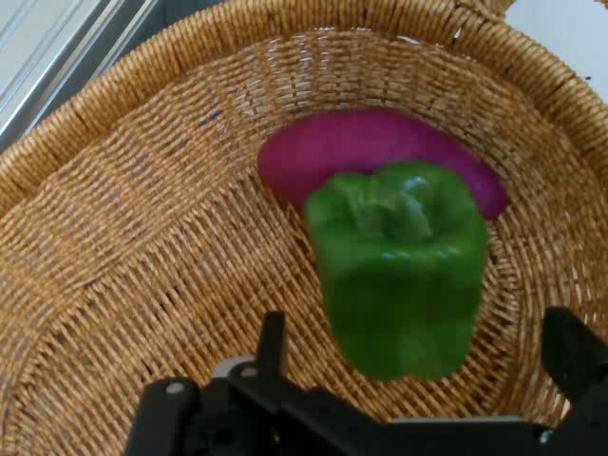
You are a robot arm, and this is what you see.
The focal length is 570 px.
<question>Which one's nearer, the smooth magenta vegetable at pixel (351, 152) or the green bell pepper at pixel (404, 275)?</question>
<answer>green bell pepper</answer>
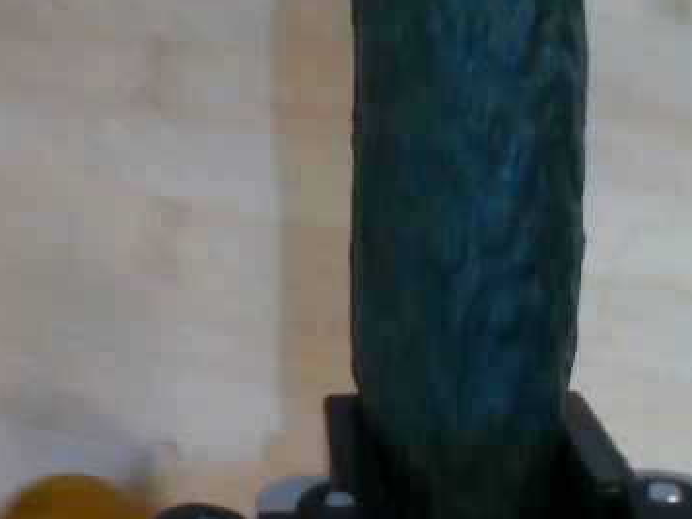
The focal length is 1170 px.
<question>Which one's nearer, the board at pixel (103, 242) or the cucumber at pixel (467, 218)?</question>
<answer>cucumber</answer>
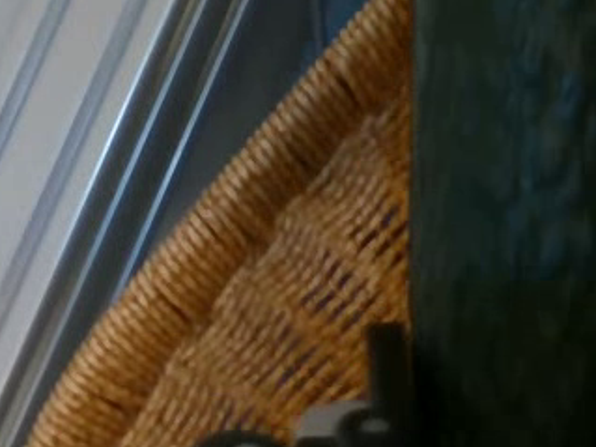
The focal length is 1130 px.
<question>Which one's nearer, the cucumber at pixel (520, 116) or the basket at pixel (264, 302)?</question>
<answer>cucumber</answer>
